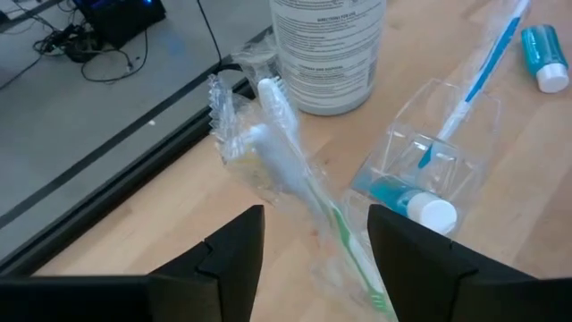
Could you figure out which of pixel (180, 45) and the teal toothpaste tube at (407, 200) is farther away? pixel (180, 45)
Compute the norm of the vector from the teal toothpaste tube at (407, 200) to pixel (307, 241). about 10 centimeters
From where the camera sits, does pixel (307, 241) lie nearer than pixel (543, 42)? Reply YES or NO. YES
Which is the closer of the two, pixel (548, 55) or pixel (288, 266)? pixel (288, 266)
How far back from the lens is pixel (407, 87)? about 34 centimeters
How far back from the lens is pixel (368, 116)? about 32 centimeters
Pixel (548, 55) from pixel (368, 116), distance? about 20 centimeters
